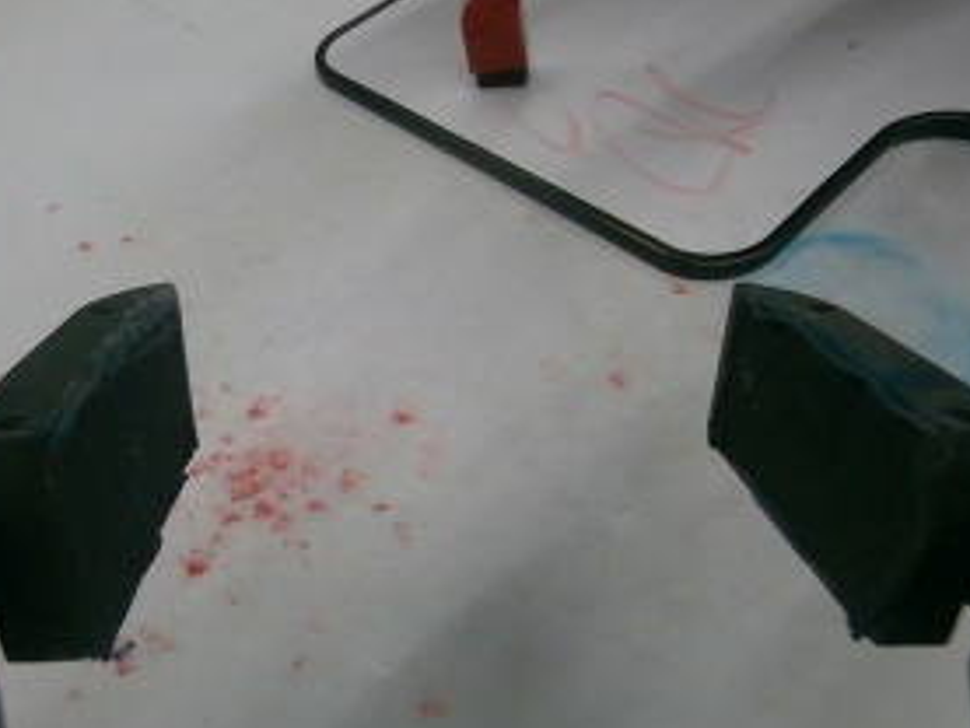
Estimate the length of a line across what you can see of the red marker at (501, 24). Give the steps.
Real size ≈ 1.6 cm
Endpoints: (463, 24), (523, 24)
Apparent size = 523 − 463 = 60 px
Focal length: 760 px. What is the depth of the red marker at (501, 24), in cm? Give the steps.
Depth = focal length × real size ÷ apparent size = 760 × 1.6 ÷ 60 = 20.3 cm
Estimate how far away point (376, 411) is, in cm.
16.4
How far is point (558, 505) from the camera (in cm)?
14.5
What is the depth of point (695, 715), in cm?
12.0
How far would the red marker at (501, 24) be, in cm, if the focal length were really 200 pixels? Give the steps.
Depth = focal length × real size ÷ apparent size = 200 × 1.6 ÷ 60 = 5.3 cm
